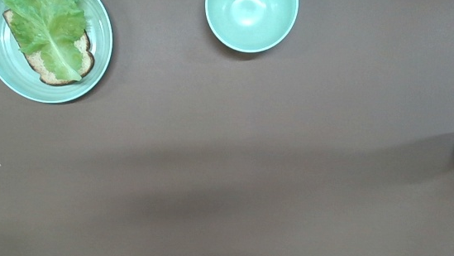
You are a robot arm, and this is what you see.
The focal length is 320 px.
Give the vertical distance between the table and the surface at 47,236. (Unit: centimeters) 0.0 cm
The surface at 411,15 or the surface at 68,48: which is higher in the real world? The surface at 68,48
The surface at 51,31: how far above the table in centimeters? 3.7 cm
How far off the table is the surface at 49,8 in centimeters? 3.8 cm
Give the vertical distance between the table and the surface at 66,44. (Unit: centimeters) 3.1 cm
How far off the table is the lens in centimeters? 54.2 cm
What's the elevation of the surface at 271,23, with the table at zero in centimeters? 2.1 cm
